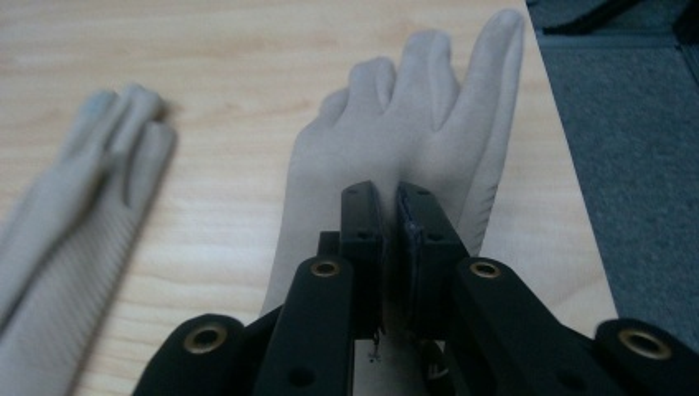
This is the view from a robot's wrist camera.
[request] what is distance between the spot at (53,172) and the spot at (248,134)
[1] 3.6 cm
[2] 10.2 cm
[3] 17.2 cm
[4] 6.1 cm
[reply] 2
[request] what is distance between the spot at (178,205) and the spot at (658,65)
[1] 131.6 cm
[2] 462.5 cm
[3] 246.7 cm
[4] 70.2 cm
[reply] 1
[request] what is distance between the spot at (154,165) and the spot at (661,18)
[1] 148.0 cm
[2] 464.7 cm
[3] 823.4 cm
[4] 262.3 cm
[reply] 1
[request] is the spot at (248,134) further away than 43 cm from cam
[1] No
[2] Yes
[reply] 1
